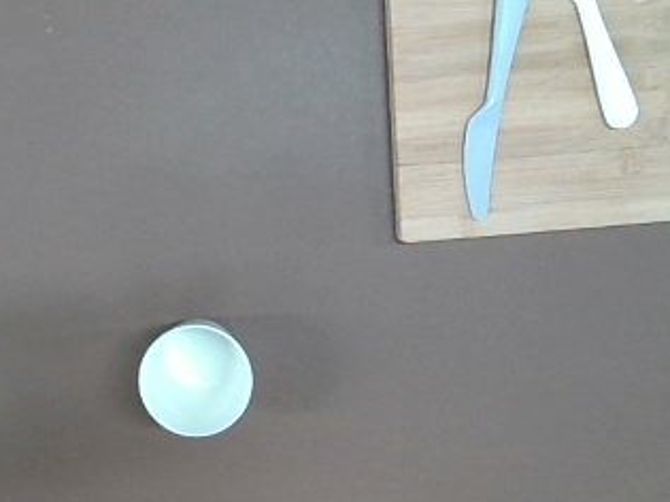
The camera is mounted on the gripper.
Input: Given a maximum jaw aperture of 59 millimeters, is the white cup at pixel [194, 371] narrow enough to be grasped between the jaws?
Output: no
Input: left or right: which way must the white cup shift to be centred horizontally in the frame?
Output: right
